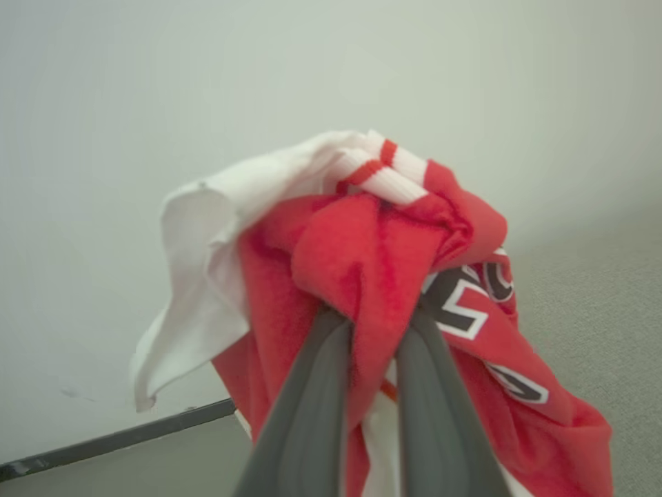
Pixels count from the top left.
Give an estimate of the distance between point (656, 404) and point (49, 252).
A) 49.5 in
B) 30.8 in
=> B) 30.8 in
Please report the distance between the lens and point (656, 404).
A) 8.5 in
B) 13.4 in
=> A) 8.5 in
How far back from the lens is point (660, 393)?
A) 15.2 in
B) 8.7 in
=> B) 8.7 in
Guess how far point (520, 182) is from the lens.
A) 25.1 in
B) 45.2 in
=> A) 25.1 in
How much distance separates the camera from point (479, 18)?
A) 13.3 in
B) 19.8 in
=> B) 19.8 in
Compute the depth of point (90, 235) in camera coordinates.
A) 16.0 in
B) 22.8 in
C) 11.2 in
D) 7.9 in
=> B) 22.8 in
